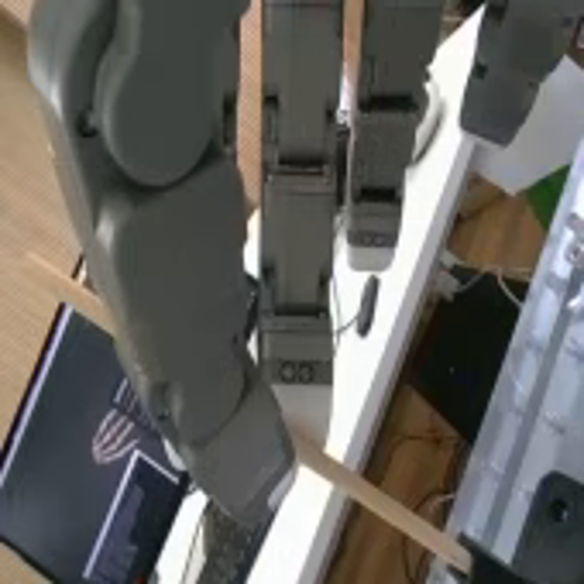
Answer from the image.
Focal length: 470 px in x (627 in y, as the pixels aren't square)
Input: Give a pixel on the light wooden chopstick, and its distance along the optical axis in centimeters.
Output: (389, 510), 16.0 cm
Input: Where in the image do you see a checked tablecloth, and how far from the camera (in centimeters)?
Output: I'd need a view that shows the checked tablecloth, and this one doesn't.
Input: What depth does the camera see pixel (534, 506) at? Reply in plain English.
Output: About 18.4 cm.
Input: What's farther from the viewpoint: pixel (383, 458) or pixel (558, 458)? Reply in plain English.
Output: Pixel (383, 458) is more distant.
